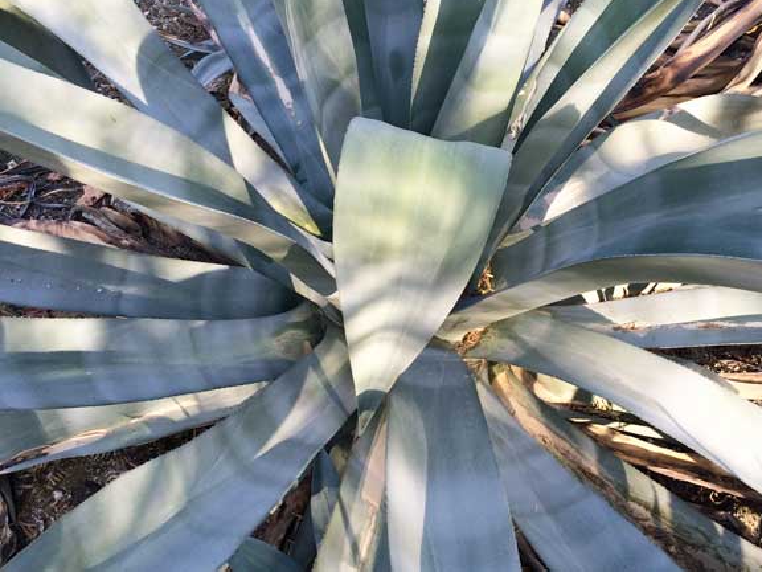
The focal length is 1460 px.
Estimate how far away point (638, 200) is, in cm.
158.2
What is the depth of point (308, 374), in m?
1.721
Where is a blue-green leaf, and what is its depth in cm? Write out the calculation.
Location: (205, 482)
Opposite edges: (9, 570), (351, 387)
Apparent size = sqrt((351 - 9)^2 + (570 - 387)^2) = 388 px
Physical size ≈ 41.9 cm
Distance from the camera = focal length * physical size / apparent size = 1460 * 41.9 / 388 = 157.7 cm
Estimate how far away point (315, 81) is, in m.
1.732
